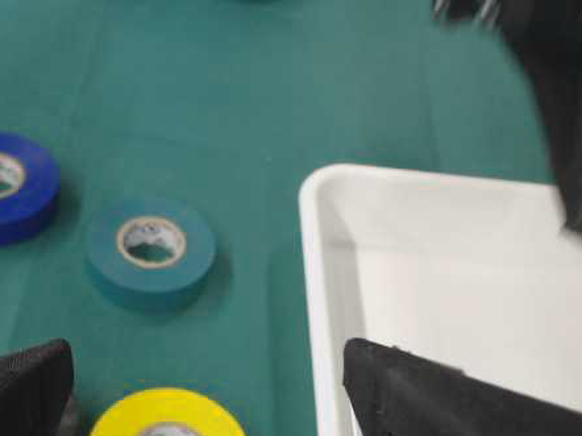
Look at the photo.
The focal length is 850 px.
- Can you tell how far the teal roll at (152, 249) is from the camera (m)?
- Approximately 0.479 m.
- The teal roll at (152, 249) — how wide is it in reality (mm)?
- Approximately 68 mm.
